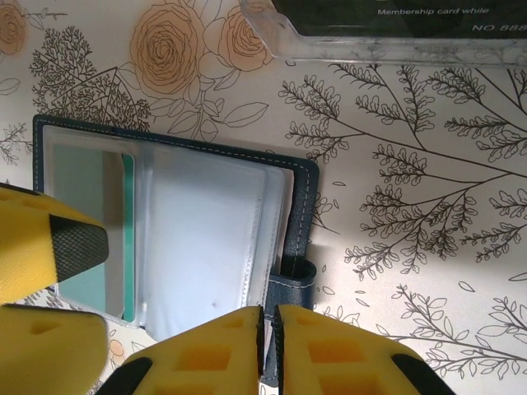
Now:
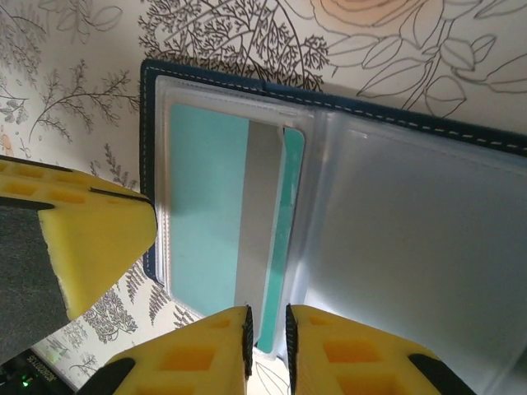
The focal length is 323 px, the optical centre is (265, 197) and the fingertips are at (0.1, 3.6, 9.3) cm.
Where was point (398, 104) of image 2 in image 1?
[188, 136]
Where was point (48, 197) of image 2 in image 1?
out of view
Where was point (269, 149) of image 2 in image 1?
[115, 170]
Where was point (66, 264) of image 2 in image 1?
out of view
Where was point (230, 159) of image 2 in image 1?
[95, 178]
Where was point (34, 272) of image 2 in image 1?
out of view
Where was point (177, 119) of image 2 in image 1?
[59, 155]
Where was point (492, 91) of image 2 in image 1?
[228, 127]
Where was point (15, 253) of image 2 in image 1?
out of view
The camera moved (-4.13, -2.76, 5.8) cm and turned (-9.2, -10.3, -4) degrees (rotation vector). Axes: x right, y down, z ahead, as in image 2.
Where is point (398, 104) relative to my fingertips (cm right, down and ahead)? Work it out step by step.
In image 1: (188, 136)
Lens distortion: small
With the camera's turn undone = (188, 136) rotated by (9.2, 10.3, 4) degrees = (252, 79)
Parallax in x = 252 − 398 = -146 px
Pixels from centre = 252 − 265 = -13 px
Depth = (focal length × move right − pixels from centre × move ahead) / parallax = (323 × (-4.13) − (-13) × 5.8) / (-146) = (-1333.99 − (-75.4)) / (-146) = -1258.59 / (-146) = 8.6 cm
Right of the camera = (x − centre x) × depth / focal length = (398 − 265) × 8.6 / 323 = 3.5 cm
Down from the camera = (y − centre y) × depth / focal length = (104 − 197) × 8.6 / 323 = -2.5 cm
Offset = (right, down, depth) − fingertips = (3.5, -2.5, 8.6) − (0.1, 3.6, 9.3) = (3.4, -6.1, -0.7) cm
Between the fingers? no
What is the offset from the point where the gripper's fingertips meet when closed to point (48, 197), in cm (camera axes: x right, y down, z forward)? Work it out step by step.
In image 1: out of view, so can't triangulate
Estimated depth ≈ 9.5 cm
Right of the camera = (x − centre x) × depth / focal length = (48 − 265) × 9.5 / 323 = -6.4 cm
Down from the camera = (y − centre y) × depth / focal length = (197 − 197) × 9.5 / 323 = 0.0 cm
Offset = (right, down, depth) − fingertips = (-6.4, 0.0, 9.5) − (0.1, 3.6, 9.3) = (-6.5, -3.6, 0.2) cm
Between the fingers? no
